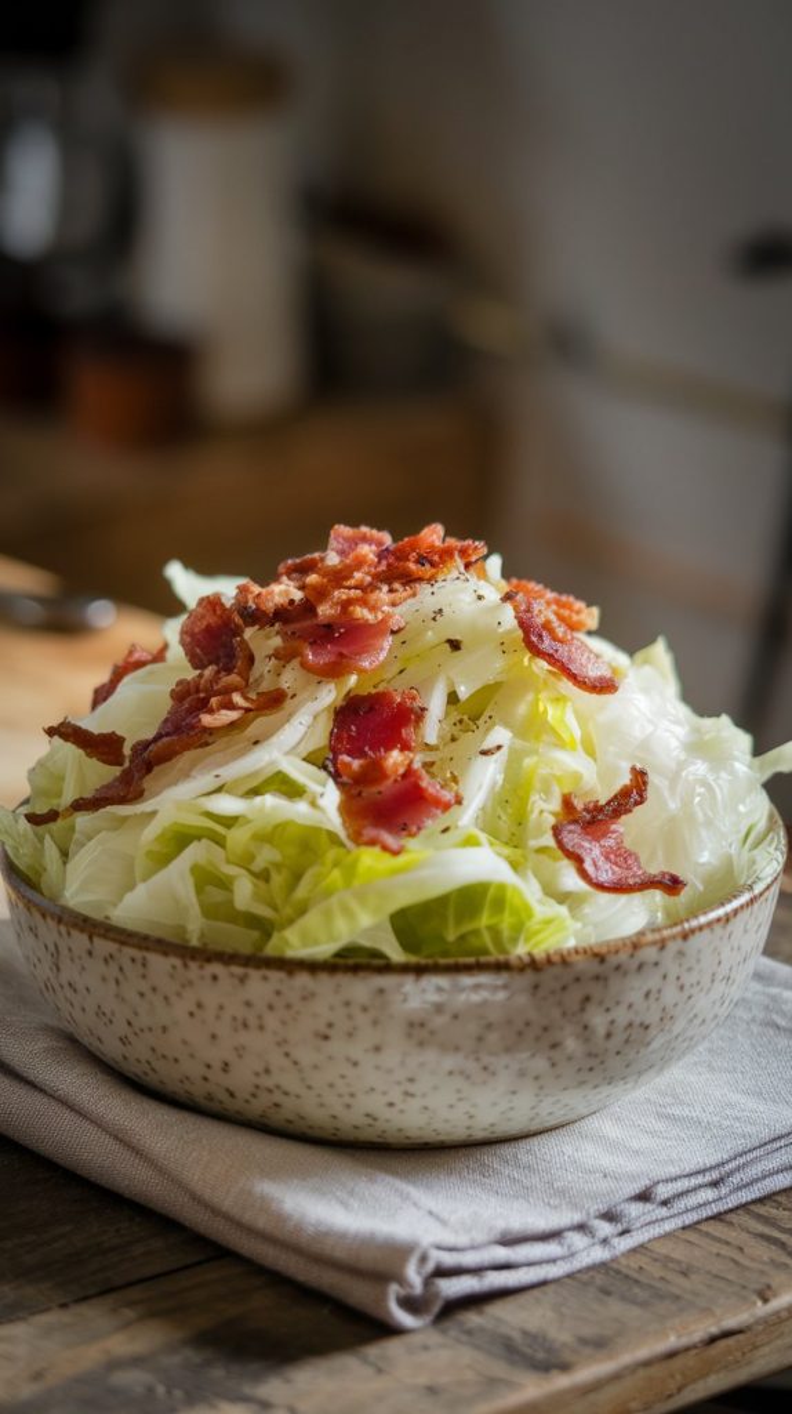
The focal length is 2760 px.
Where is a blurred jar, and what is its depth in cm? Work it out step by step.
Position in the image: (221, 228)
Edge pixels: (200, 55), (243, 420)
Size in pixels = √((243 - 200)² + (420 - 55)²) = 368 px
True size ≈ 25.0 cm
Depth = focal length · true size / size in pixels = 2760 · 25.0 / 368 = 187.5 cm
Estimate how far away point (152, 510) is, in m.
1.757
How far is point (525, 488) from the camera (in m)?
2.009
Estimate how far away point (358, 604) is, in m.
0.862
